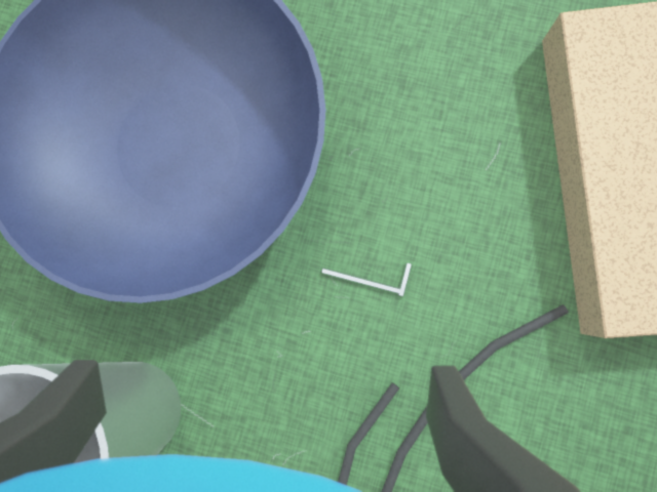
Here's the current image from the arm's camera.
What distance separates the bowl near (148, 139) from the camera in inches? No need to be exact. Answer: 11 in
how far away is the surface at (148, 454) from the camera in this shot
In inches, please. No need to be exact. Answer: 9 in
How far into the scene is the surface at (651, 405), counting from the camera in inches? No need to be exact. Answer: 10 in
